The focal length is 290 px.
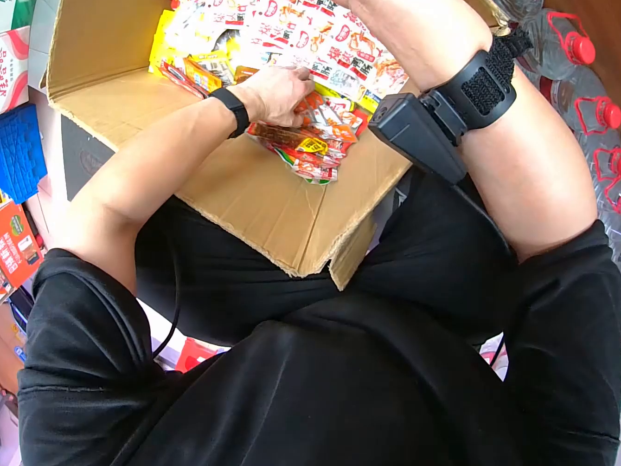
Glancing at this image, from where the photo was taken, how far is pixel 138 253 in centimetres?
37.3

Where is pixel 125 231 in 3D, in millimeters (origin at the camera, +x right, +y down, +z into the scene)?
(-163, 4, 214)

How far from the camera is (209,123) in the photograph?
29.2 cm

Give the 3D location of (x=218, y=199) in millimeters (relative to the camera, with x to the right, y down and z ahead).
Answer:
(-126, -44, 375)

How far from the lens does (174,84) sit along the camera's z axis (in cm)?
51.1

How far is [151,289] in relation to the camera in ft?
1.21

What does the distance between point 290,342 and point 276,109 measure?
0.31 meters

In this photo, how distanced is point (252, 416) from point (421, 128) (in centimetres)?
22.1

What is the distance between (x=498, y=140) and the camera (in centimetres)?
14.3

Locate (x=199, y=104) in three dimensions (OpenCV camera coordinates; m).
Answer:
(-0.140, -0.160, 0.313)

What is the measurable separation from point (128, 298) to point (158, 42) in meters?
0.57

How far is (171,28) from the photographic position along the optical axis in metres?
0.39

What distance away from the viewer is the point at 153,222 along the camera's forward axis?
0.37 m

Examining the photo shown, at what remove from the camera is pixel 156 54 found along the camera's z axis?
1.560ft

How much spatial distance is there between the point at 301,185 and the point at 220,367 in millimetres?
367

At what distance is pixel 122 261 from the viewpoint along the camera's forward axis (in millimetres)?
201

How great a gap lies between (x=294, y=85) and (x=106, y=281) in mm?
364
